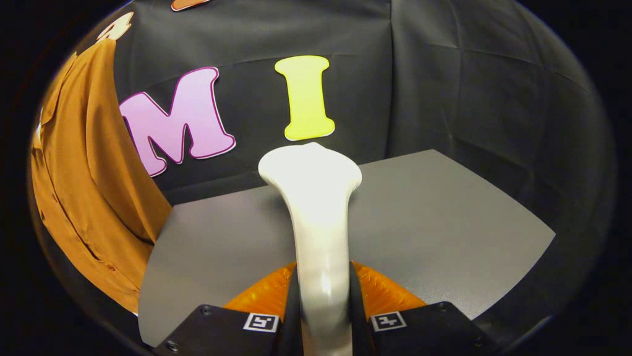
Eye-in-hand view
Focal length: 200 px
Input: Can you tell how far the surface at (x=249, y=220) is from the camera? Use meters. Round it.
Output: 0.26 meters.
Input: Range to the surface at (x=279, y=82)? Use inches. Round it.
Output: 22 inches.
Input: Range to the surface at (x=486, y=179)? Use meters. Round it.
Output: 0.52 meters.
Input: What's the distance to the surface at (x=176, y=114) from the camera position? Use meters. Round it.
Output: 0.49 meters.
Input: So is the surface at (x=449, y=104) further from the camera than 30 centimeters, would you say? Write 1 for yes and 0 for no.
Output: 1
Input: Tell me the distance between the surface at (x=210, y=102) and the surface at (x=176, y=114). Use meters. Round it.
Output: 0.12 meters.
